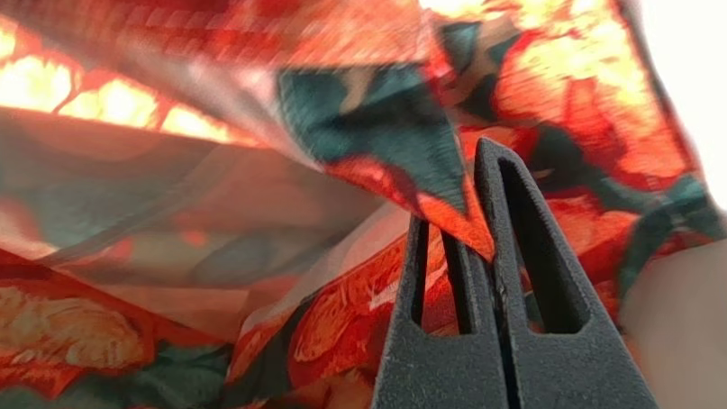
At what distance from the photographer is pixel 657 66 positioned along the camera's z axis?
229mm

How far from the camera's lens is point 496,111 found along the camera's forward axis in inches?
9.48

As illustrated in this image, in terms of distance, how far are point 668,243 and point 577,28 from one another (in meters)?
0.098

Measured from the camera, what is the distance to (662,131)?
0.225 metres

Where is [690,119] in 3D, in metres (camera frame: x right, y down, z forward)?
(0.135, -0.035, 0.225)

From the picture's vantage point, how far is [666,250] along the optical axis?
23.3 cm

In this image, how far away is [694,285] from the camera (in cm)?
23.0

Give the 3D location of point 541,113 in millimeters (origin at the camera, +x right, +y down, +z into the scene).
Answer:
(74, -38, 233)

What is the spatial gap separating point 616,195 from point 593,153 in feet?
0.064

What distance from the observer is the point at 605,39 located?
23.0 cm

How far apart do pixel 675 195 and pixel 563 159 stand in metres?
0.047

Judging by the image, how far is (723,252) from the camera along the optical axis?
0.222 metres

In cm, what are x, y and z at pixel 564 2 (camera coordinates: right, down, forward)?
(8.6, -8.7, 23.7)

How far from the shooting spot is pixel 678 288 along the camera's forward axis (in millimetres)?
233

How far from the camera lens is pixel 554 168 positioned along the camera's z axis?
230 mm
